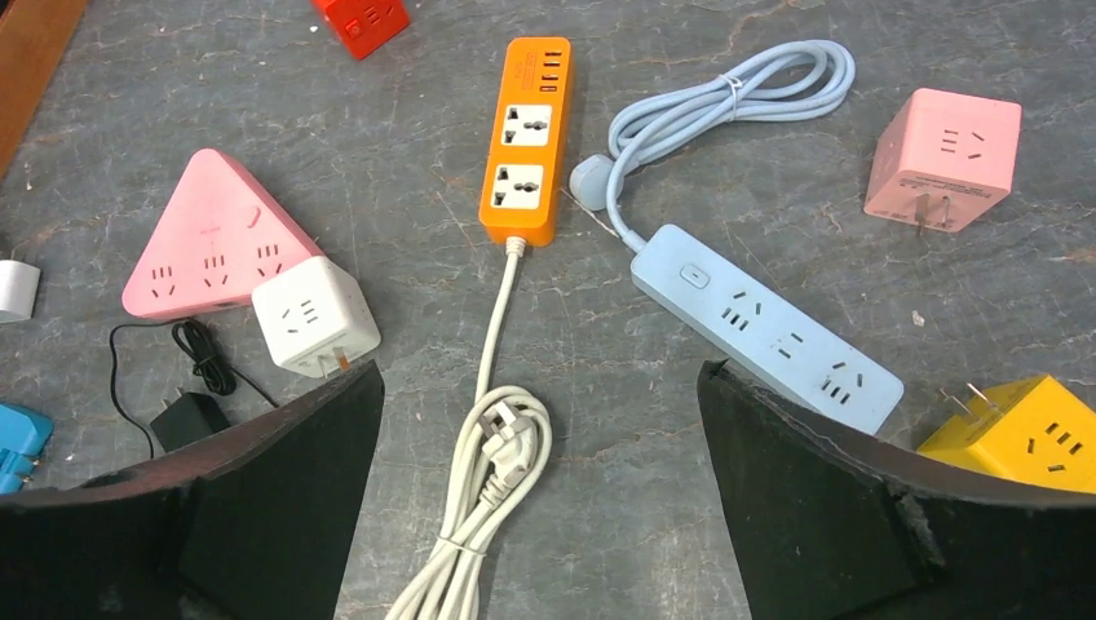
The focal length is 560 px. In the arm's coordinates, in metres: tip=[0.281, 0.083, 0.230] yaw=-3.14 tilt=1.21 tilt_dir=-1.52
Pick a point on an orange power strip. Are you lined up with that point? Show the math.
Orange power strip: at (518, 199)
Going straight down, the gripper lands at: (591, 445)
Error right in the image ≈ -0.044 m
Error up in the image ≈ 0.162 m
Image right, in the arm's axes = (cos(yaw), sin(yaw)) = (cos(-3.14), sin(-3.14)) = (-1.000, -0.002)
Image up, in the arm's axes = (-sin(yaw), cos(yaw)) = (0.002, -1.000)
Move = error right × image right + error up × image up = -0.044 × (-1.000, -0.002) + 0.162 × (0.002, -1.000) = (0.044, -0.162) m
Target = tip + move = (0.281, 0.083) + (0.044, -0.162) = (0.325, -0.079) m
Distance to move = √(0.044² + (-0.162)²) = 0.168 m
Lined up (within 0.02 m)? 0.168 ≥ 0.02, so no
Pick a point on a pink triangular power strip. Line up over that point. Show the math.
Pink triangular power strip: at (226, 242)
Going straight down, the gripper lands at: (591, 445)
Error right in the image ≈ -0.257 m
Error up in the image ≈ 0.141 m
Image right, in the arm's axes = (cos(yaw), sin(yaw)) = (cos(-3.14), sin(-3.14)) = (-1.000, -0.002)
Image up, in the arm's axes = (-sin(yaw), cos(yaw)) = (0.002, -1.000)
Move = error right × image right + error up × image up = -0.257 × (-1.000, -0.002) + 0.141 × (0.002, -1.000) = (0.257, -0.140) m
Target = tip + move = (0.281, 0.083) + (0.257, -0.140) = (0.538, -0.057) m
Distance to move = √(0.257² + (-0.140)²) = 0.293 m
Lined up before the move (within 0.02 m)? 0.293 ≥ 0.02, so no
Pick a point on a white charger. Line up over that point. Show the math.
White charger: at (317, 323)
Going straight down, the gripper lands at: (591, 445)
Error right in the image ≈ -0.166 m
Error up in the image ≈ 0.071 m
Image right, in the arm's axes = (cos(yaw), sin(yaw)) = (cos(-3.14), sin(-3.14)) = (-1.000, -0.002)
Image up, in the arm's axes = (-sin(yaw), cos(yaw)) = (0.002, -1.000)
Move = error right × image right + error up × image up = -0.166 × (-1.000, -0.002) + 0.071 × (0.002, -1.000) = (0.166, -0.071) m
Target = tip + move = (0.281, 0.083) + (0.166, -0.071) = (0.447, 0.012) m
Distance to move = √(0.166² + (-0.071)²) = 0.181 m
Lined up before the move (within 0.02 m)? 0.181 ≥ 0.02, so no
